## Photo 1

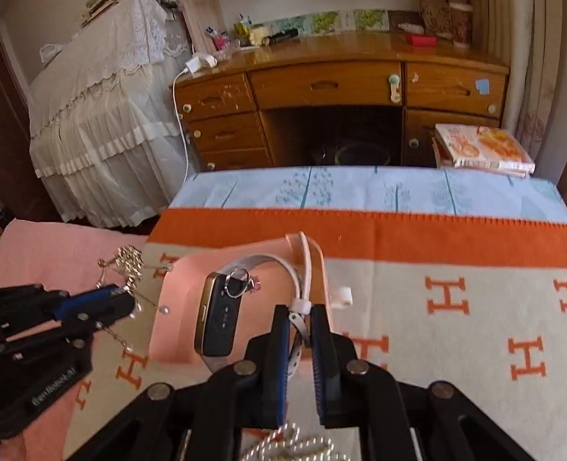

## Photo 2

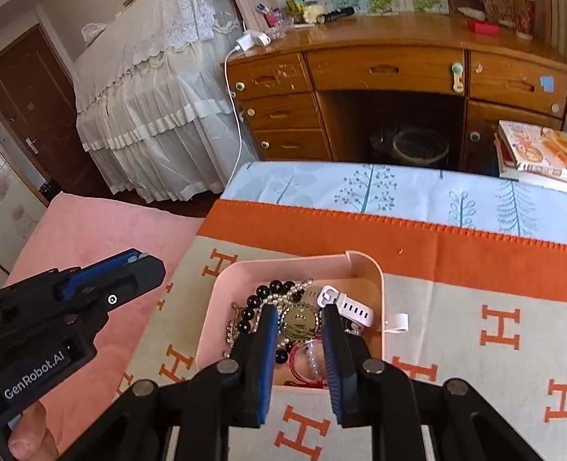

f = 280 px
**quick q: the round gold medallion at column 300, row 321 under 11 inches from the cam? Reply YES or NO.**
YES.

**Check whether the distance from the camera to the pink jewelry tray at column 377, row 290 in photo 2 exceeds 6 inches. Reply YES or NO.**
YES.

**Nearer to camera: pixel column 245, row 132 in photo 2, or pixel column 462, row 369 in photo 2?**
The nearer one is pixel column 462, row 369 in photo 2.

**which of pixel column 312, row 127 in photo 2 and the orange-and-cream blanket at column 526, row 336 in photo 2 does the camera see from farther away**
Pixel column 312, row 127 in photo 2 is further.

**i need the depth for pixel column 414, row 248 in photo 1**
Looks like 12 inches.

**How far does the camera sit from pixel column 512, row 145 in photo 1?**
Maybe 20 inches.

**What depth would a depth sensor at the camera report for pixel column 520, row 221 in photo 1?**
Estimated at 11 inches.

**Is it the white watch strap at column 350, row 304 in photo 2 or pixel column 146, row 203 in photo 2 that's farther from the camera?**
Pixel column 146, row 203 in photo 2, I'd say.

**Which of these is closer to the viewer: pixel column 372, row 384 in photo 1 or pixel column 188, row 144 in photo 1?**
The closer one is pixel column 372, row 384 in photo 1.

